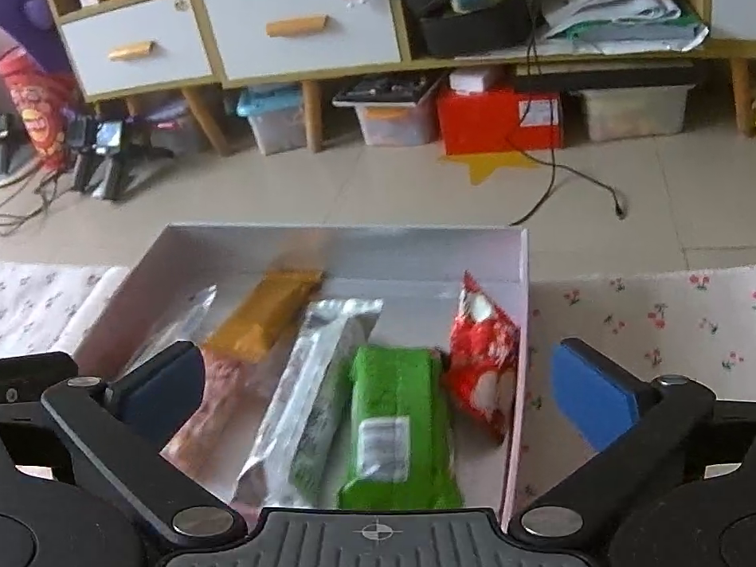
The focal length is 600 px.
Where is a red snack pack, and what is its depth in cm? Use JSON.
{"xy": [486, 336], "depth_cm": 29.3}
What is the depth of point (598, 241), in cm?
87.1
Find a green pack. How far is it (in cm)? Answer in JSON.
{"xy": [401, 447], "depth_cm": 23.8}
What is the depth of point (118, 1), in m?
1.11
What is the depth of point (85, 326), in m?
0.41
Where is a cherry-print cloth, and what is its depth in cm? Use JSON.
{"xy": [746, 329], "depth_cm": 30.0}
